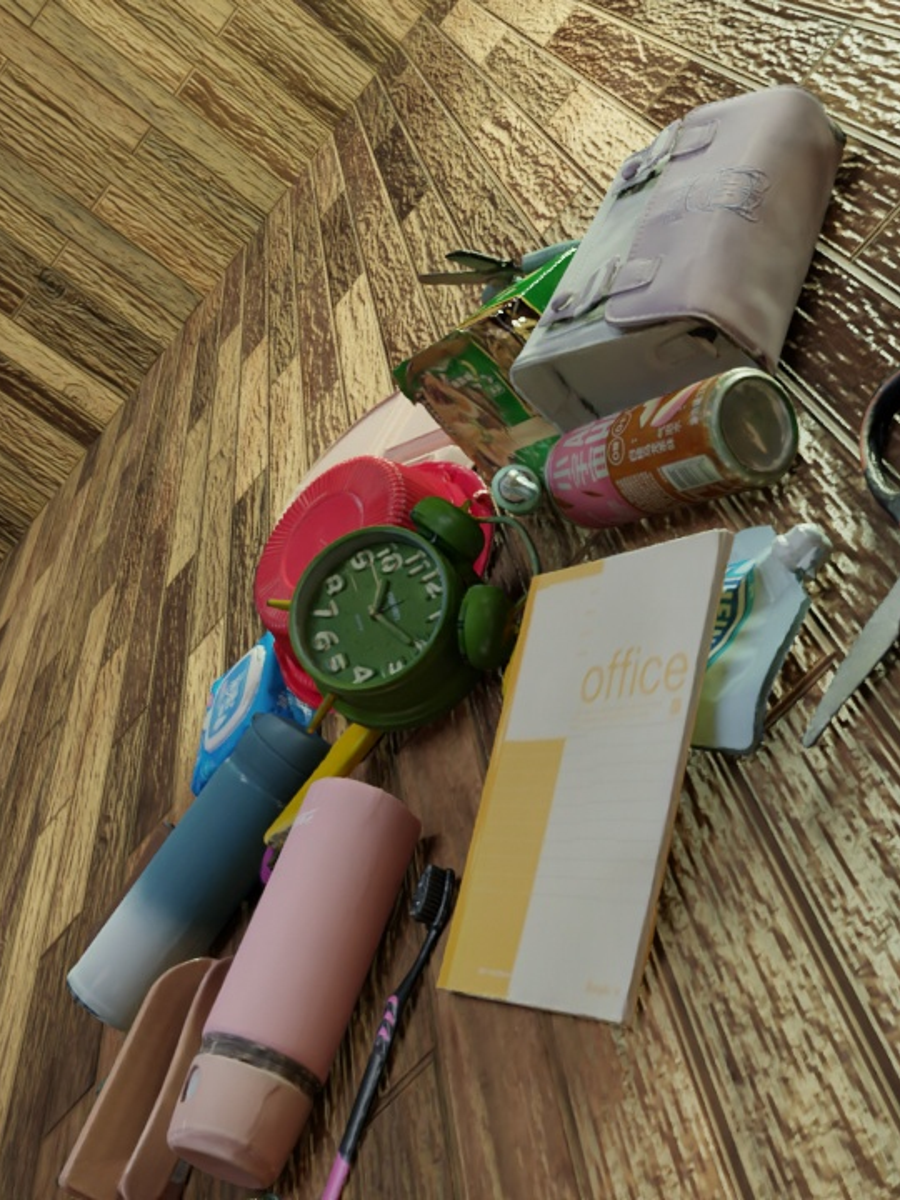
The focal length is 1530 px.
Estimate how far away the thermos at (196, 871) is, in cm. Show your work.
Opposite edges: (307, 729), (99, 1018)
Actual size across the view ≈ 22.5 cm
Size in pixels = sqrt((307 - 99)^2 + (1018 - 729)^2) = 356 px
Depth = focal length * actual size / size in pixels = 1530 * 22.5 / 356 = 96.7 cm
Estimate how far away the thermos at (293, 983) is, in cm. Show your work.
Opposite edges: (376, 786), (213, 1177)
Actual size across the view ≈ 21.5 cm
Size in pixels = sqrt((376 - 213)^2 + (1177 - 786)^2) = 424 px
Depth = focal length * actual size / size in pixels = 1530 * 21.5 / 424 = 77.6 cm
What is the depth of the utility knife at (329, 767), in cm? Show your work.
Opposite edges: (367, 728), (271, 847)
Actual size across the view ≈ 9.0 cm
Size in pixels = sqrt((367 - 271)^2 + (847 - 728)^2) = 153 px
Depth = focal length * actual size / size in pixels = 1530 * 9.0 / 153 = 90.0 cm
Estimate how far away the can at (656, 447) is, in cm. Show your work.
Opposite edges: (546, 487), (796, 413)
Actual size across the view ≈ 13.3 cm
Size in pixels = sqrt((796 - 546)^2 + (487 - 413)^2) = 261 px
Depth = focal length * actual size / size in pixels = 1530 * 13.3 / 261 = 78.0 cm
